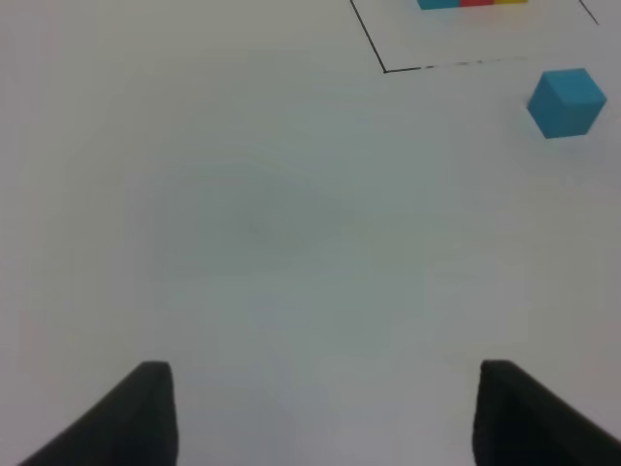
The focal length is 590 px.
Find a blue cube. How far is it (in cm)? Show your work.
Location: (567, 102)
Endpoints: (564, 70), (570, 136)
Apparent span = √((570 - 564)² + (136 - 70)²) = 66 px
True span ≈ 5.6 cm
Depth = focal length × true span / apparent span = 590 × 5.6 / 66 = 50.1 cm
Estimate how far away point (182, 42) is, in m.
0.55
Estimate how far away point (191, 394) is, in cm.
35.9
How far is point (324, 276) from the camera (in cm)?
41.6
